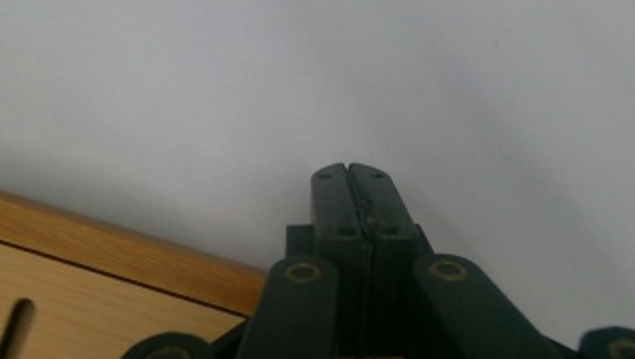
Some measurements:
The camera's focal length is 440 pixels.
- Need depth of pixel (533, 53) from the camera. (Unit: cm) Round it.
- Depth: 14 cm.
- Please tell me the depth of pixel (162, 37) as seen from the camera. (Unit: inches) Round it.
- 5 in from the camera.
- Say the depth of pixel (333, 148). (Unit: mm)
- Pixel (333, 148) sits about 129 mm away.
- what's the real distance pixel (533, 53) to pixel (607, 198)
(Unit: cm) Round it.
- About 5 cm apart.
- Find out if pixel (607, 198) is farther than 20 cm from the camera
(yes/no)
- no
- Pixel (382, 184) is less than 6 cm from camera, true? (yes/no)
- no
